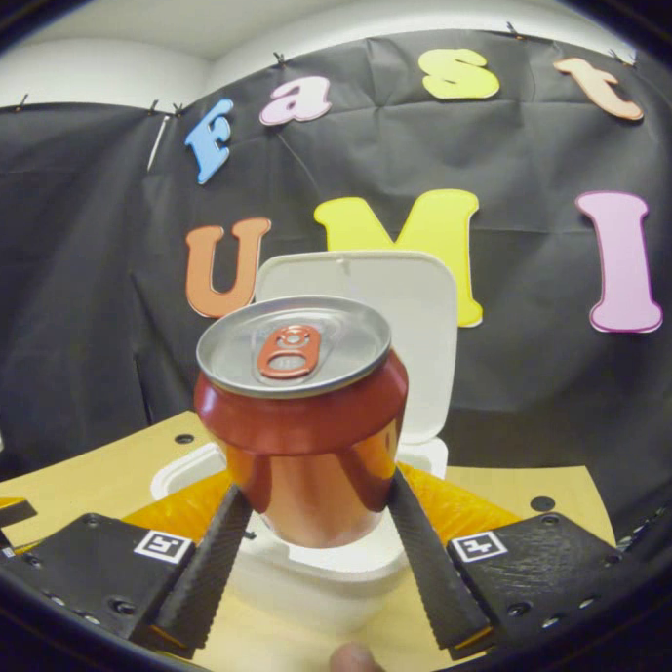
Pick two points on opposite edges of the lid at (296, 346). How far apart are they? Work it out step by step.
Real size ≈ 5.7 cm
Opposite edges: (197, 354), (390, 339)
Size in pixels = sqrt((390 - 197)^2 + (354 - 339)^2) = 194 px
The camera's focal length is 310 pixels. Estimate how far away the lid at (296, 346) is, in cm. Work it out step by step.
Depth = focal length * real size / size in pixels = 310 * 5.7 / 194 = 9.1 cm
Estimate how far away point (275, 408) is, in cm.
7.5
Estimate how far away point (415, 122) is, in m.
0.53
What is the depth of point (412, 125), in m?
0.54
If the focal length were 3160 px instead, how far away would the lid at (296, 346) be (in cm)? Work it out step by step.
Depth = focal length * real size / size in pixels = 3160 * 5.7 / 194 = 92.8 cm
